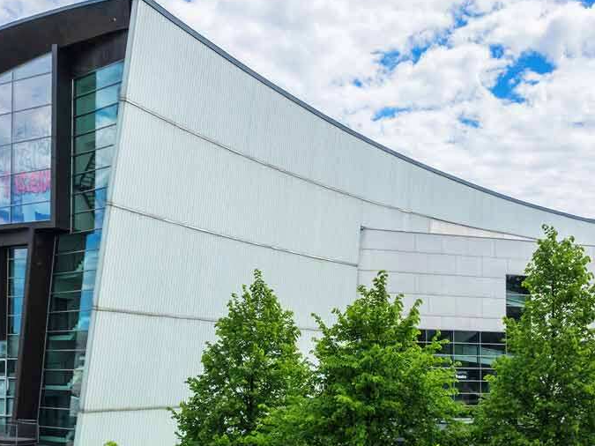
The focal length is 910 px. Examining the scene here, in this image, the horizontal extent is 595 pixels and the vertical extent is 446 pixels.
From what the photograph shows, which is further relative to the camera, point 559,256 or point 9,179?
point 9,179

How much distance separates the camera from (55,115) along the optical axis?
35748mm

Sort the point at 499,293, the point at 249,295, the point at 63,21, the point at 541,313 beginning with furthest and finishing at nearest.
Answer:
1. the point at 499,293
2. the point at 63,21
3. the point at 249,295
4. the point at 541,313

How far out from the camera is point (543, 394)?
22922mm

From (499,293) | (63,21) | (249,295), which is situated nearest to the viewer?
(249,295)

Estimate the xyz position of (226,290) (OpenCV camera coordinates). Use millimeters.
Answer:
(-3114, 2933, 39753)

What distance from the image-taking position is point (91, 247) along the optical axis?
3504cm

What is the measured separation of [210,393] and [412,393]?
7.68 m

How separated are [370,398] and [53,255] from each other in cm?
1810

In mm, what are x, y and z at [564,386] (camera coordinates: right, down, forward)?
(6604, 4040, 22688)

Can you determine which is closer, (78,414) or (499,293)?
(78,414)

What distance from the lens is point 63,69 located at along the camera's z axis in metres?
36.5

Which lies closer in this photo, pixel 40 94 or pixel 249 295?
pixel 249 295

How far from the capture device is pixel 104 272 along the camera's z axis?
107ft

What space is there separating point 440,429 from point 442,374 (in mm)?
1432

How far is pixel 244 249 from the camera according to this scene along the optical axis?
4113 cm

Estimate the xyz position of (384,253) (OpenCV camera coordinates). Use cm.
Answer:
(501, 174, 5243)

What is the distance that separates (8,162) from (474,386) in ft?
94.9

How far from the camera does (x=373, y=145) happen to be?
176 ft

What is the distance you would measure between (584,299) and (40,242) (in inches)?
843

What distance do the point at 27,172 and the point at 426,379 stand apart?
2102 centimetres

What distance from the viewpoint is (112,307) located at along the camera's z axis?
33.0m

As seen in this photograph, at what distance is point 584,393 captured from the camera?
22.4m
